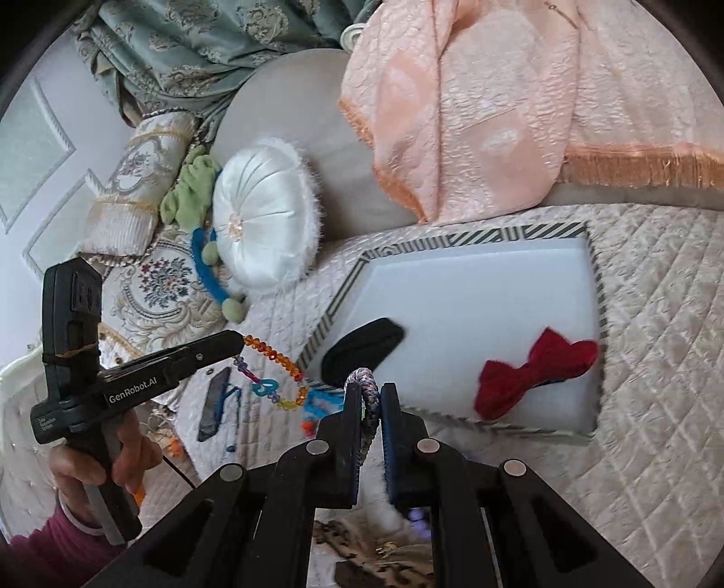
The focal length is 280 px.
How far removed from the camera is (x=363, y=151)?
458mm

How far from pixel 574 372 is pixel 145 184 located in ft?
3.564

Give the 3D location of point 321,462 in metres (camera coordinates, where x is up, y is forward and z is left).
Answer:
(-0.039, 0.069, 0.012)

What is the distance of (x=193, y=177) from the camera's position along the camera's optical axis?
69.9cm

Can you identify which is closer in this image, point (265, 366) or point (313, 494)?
point (313, 494)

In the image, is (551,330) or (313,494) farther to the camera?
(551,330)

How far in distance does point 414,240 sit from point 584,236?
229 mm

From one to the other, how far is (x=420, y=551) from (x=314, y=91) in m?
0.692

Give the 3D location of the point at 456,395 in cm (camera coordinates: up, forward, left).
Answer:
(-6.8, 23.9, -8.4)

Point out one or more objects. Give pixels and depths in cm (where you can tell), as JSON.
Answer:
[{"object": "beaded strand", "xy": [276, 362]}, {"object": "red bow", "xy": [534, 370], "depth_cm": 18.8}]

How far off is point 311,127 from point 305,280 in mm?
336

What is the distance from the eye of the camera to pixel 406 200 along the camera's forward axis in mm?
459

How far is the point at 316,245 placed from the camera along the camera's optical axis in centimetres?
53.1

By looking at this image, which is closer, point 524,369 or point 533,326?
point 524,369

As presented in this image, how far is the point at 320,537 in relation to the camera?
17.3 centimetres

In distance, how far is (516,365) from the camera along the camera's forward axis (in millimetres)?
220

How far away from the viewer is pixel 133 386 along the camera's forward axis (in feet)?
0.348

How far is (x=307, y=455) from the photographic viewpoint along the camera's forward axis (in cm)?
7.0
